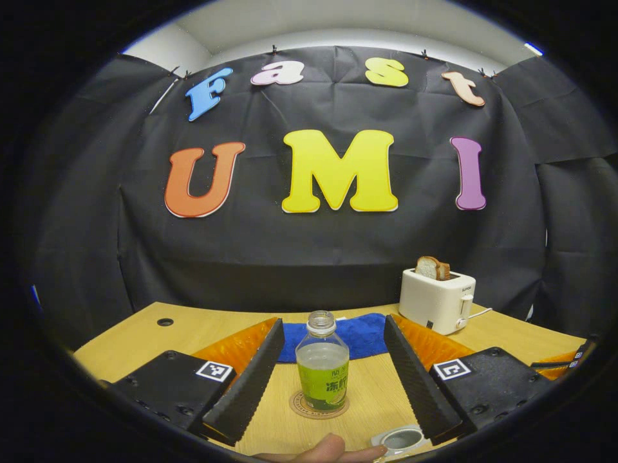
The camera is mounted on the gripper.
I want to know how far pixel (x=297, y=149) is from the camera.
The depth is 53.5 cm.
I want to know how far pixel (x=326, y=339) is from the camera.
The depth is 16.5 cm.
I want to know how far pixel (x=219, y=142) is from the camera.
The depth is 56.8 cm.
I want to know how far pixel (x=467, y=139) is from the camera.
The depth is 47.0 cm.
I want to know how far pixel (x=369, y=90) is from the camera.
The depth is 53.1 cm.
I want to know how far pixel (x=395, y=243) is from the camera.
The depth is 52.4 cm.
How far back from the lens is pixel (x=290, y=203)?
52.9 cm.
